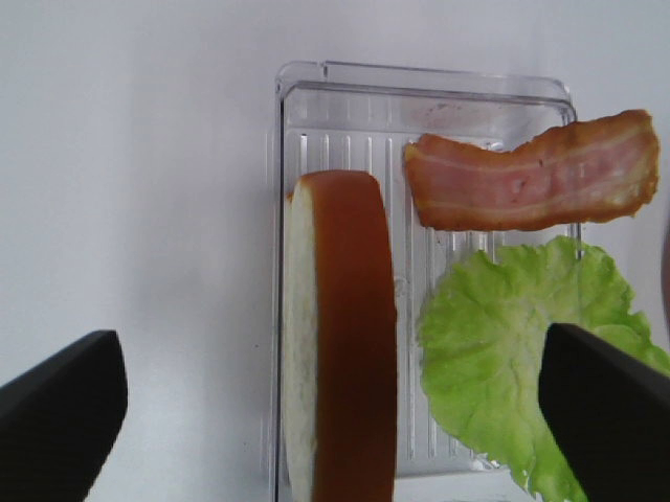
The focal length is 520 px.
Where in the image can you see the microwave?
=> This photo doesn't show any microwave.
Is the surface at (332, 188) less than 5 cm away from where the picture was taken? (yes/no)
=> no
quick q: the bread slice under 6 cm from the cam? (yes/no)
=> no
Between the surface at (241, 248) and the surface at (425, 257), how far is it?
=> A straight line from the surface at (425, 257) to the surface at (241, 248) would be 9.3 cm long.
